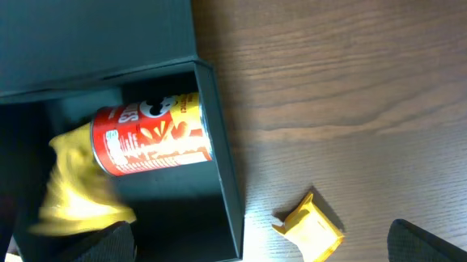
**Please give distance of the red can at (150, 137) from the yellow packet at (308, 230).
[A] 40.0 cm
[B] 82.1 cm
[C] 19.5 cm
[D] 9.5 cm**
C

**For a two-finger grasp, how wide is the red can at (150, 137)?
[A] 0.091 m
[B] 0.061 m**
B

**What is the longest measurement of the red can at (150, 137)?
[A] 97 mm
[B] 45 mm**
A

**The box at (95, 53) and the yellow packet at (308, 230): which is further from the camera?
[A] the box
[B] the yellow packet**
B

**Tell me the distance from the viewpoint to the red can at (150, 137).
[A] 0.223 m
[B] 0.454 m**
A

